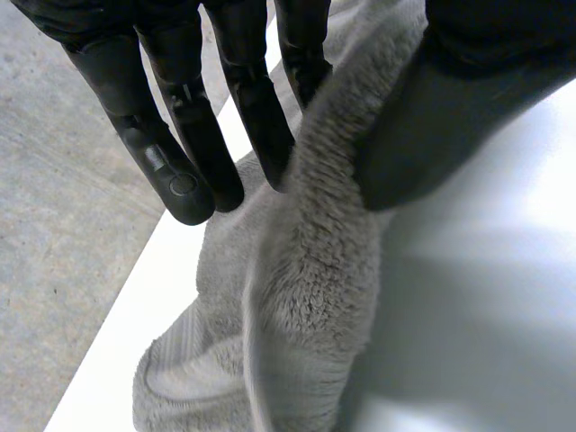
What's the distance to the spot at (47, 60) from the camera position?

~630 mm

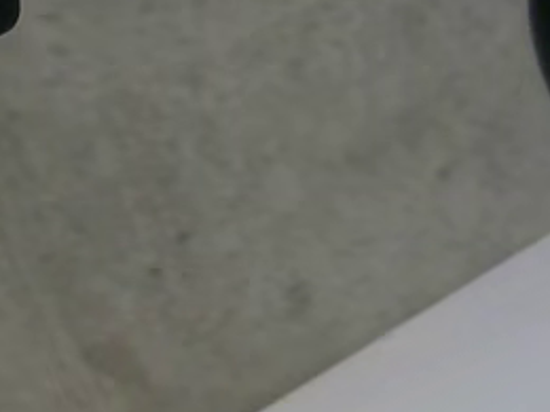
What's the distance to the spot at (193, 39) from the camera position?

~749 mm

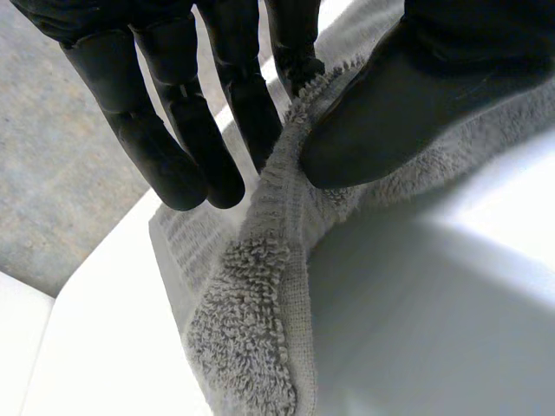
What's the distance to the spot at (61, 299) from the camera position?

~544 mm

